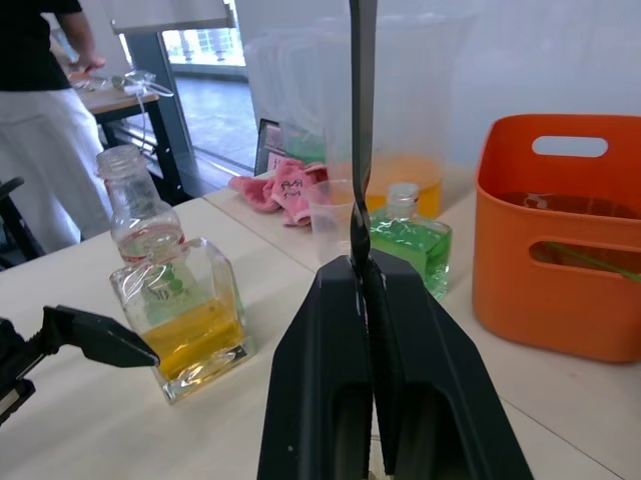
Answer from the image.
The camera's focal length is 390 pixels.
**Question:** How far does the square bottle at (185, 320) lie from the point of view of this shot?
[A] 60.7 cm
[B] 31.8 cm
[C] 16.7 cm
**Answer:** [B] 31.8 cm

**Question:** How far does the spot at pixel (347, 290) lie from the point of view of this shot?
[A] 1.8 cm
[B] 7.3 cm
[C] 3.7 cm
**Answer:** [B] 7.3 cm

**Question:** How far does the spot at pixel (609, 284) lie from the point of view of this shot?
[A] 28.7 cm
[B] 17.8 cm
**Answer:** [A] 28.7 cm

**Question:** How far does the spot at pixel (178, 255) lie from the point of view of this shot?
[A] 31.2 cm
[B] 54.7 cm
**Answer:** [A] 31.2 cm

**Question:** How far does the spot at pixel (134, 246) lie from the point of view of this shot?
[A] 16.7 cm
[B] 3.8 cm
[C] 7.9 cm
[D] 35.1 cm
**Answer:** [D] 35.1 cm

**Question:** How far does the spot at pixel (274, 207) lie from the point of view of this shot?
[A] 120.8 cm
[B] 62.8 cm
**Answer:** [B] 62.8 cm

